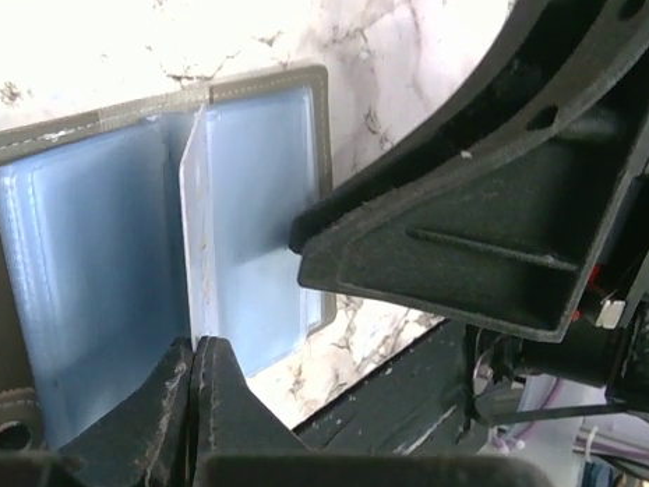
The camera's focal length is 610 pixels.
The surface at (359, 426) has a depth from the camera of 31.0 cm.
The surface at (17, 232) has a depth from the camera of 11.3 cm.
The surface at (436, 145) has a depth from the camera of 21.0 cm.
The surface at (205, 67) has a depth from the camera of 18.5 cm.
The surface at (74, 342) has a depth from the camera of 12.9 cm.
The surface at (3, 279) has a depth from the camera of 13.1 cm.
